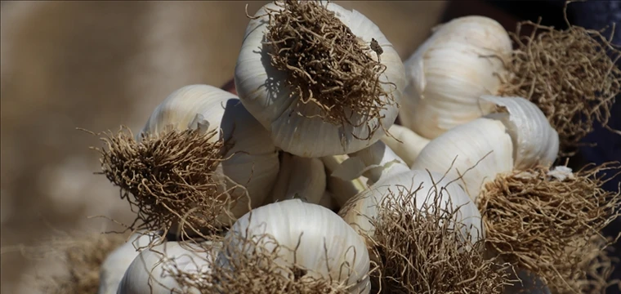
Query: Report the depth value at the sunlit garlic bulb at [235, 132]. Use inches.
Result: 11.7 inches.
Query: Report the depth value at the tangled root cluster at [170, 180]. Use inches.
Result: 11.3 inches.
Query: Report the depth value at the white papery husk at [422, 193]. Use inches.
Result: 11.1 inches.
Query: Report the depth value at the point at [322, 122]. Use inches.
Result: 10.8 inches.
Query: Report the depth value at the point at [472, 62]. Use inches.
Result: 14.0 inches.
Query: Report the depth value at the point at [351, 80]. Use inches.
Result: 10.3 inches.
